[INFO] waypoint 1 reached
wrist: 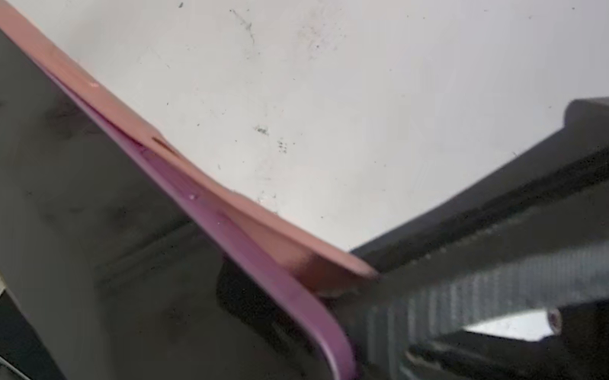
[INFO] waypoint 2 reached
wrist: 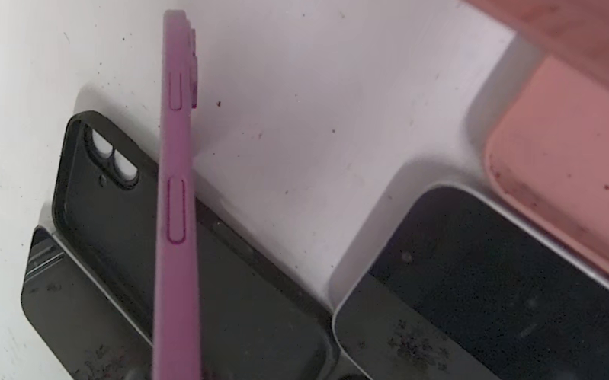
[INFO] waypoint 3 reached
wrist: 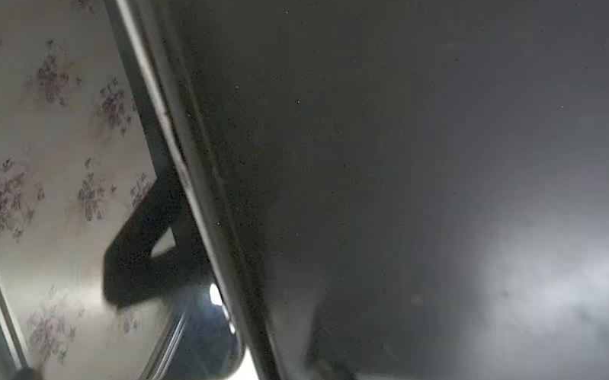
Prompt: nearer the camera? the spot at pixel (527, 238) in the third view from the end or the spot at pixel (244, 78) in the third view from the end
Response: the spot at pixel (527, 238) in the third view from the end

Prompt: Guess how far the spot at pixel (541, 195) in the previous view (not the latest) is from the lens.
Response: 156 millimeters

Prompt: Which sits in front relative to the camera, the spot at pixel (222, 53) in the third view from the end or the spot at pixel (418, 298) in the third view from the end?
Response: the spot at pixel (418, 298) in the third view from the end

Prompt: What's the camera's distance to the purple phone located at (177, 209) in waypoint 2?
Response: 101 millimeters

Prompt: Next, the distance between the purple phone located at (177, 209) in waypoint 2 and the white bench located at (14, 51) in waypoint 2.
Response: 220 millimeters

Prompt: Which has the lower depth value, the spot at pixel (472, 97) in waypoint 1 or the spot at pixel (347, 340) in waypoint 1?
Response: the spot at pixel (347, 340) in waypoint 1

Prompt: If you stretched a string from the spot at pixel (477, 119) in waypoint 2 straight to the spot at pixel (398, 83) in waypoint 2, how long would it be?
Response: 24 millimeters

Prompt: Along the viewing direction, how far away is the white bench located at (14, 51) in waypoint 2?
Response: 256 millimeters

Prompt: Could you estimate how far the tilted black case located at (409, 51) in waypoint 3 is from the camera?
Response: 82 millimeters

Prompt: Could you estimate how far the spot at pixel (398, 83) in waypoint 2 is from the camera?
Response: 166 millimeters

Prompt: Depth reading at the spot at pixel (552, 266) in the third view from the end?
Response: 100 millimeters

